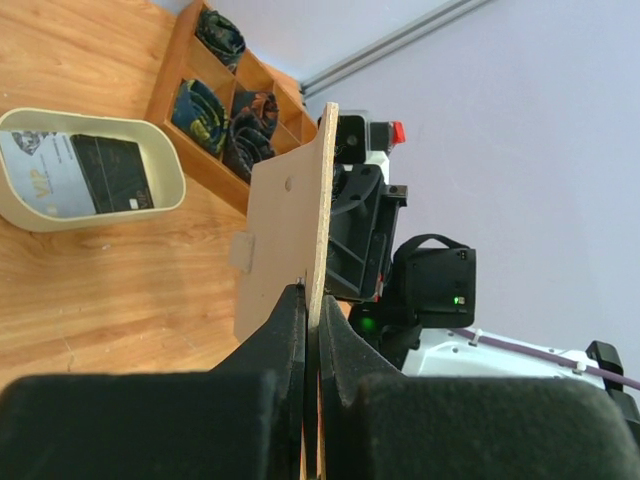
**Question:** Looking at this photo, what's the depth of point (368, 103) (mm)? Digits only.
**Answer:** 945

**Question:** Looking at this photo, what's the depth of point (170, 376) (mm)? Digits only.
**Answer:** 34

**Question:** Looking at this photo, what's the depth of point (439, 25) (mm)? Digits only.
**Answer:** 856

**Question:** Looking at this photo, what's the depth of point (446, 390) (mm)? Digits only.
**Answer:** 34

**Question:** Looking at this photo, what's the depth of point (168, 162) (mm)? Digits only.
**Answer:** 498

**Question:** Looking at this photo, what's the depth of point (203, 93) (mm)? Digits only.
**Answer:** 558

